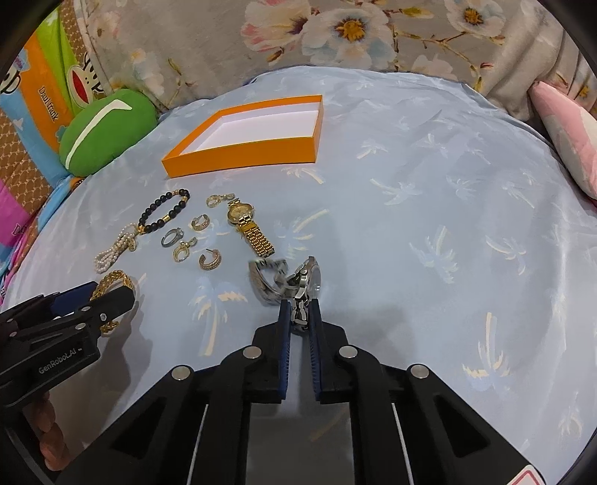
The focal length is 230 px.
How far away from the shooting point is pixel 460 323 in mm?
111

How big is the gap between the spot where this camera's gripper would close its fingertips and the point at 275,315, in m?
0.017

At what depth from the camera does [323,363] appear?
75mm

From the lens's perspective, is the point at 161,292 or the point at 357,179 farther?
the point at 357,179

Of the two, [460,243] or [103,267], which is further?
[103,267]

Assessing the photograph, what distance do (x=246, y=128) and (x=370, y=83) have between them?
0.276 meters

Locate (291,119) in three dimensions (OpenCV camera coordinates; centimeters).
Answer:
(-1.4, -22.0, 34.5)

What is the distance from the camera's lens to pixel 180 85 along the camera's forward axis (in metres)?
0.479

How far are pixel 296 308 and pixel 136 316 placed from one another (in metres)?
0.128

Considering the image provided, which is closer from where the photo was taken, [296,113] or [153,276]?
[153,276]

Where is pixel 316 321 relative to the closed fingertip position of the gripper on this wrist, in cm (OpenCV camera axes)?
(0.6, -0.6, -3.1)

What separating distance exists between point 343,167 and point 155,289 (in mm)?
213

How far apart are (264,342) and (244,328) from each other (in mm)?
49

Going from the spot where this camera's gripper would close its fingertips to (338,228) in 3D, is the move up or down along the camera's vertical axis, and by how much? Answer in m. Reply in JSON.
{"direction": "up", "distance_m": 0.054}

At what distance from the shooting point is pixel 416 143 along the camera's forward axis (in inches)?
9.80

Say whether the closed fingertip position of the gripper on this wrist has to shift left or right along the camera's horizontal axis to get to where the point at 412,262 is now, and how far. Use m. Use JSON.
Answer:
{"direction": "right", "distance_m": 0.075}

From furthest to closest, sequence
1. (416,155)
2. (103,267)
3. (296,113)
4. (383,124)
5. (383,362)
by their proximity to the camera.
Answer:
(296,113), (383,124), (416,155), (103,267), (383,362)

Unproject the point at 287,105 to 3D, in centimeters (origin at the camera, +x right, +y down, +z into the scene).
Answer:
(-2.3, -26.7, 36.3)

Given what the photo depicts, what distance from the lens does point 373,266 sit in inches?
5.83

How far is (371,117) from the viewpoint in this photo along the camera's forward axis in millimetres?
317

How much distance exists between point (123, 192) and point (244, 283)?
31.1cm

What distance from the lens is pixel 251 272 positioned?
0.154 meters

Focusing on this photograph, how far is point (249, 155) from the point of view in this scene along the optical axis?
0.244m

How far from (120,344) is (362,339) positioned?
0.571ft

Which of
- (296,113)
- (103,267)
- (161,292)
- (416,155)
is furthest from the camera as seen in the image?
(296,113)

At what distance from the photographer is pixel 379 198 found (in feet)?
0.625

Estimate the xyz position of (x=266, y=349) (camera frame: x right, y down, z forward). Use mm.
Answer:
(-13, 38, 83)
